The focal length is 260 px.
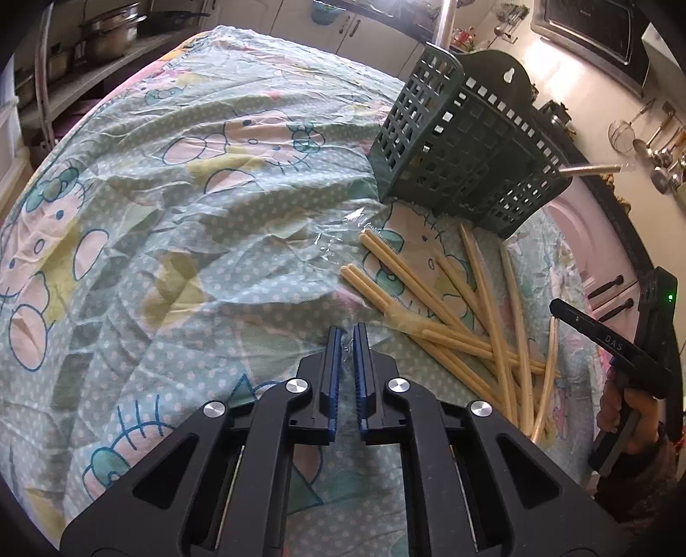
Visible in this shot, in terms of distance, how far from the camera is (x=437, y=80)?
13.6 centimetres

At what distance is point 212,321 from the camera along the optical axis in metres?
0.10

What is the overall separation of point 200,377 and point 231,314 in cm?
3.2

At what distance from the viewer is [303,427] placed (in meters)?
0.07

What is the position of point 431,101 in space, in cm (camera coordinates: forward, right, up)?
(14.3, 5.9, 11.5)

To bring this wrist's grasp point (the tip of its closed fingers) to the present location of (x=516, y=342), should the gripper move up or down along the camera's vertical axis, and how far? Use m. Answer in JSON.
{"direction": "down", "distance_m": 0.024}

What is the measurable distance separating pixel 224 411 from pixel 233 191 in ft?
0.40

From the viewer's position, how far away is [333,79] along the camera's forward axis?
31.2 centimetres

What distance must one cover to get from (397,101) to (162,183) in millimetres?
189

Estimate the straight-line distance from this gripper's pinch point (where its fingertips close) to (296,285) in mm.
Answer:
37

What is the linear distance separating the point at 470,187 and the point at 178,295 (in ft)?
0.73

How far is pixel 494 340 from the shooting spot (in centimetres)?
15.4

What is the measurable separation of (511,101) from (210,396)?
0.32 metres

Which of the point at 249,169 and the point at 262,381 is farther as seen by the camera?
the point at 249,169

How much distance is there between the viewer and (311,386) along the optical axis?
80mm

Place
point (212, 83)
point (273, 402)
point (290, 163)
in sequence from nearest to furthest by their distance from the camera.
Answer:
1. point (273, 402)
2. point (290, 163)
3. point (212, 83)

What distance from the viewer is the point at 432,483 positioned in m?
0.04

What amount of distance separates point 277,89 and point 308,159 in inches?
5.23

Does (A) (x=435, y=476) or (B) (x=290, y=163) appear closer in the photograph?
(A) (x=435, y=476)

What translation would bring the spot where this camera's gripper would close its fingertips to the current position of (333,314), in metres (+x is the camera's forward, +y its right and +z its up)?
(0.000, -0.004, 0.014)

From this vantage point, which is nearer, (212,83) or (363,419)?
(363,419)

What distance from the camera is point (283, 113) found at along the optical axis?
0.21m

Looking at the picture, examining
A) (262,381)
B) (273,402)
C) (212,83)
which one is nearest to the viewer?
(273,402)

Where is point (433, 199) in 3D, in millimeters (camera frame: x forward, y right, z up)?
(210, 77, 63)

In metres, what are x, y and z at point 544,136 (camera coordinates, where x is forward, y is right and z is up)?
(0.201, 0.226, 0.152)

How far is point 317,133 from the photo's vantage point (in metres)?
0.21

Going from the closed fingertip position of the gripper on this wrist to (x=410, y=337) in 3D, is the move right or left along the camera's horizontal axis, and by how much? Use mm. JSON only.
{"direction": "right", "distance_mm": 38}
